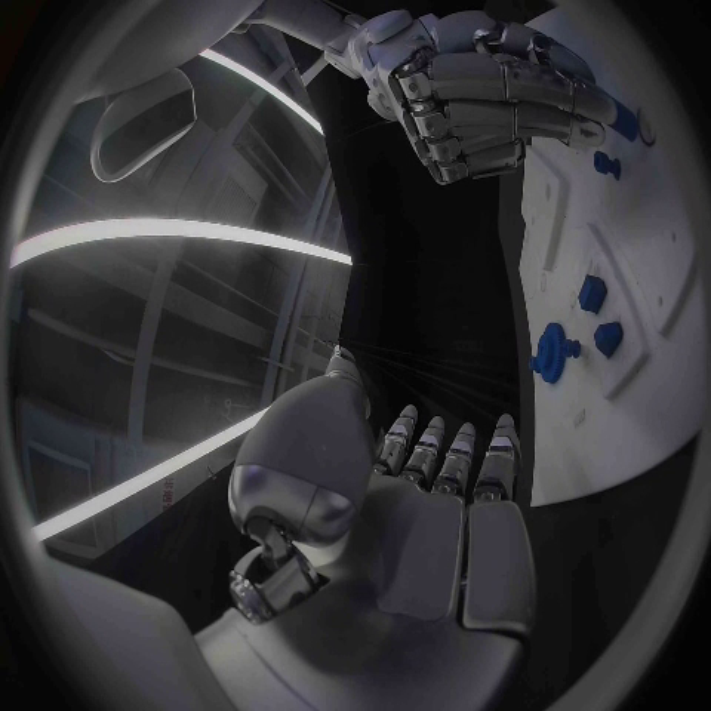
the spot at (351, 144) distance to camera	1072 millimetres
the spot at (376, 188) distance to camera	1212 millimetres
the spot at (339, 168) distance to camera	1217 millimetres
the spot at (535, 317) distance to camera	227 millimetres
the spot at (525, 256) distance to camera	267 millimetres
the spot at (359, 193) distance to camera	1290 millimetres
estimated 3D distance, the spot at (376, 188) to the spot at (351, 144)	311 millimetres
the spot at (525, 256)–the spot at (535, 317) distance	109 millimetres
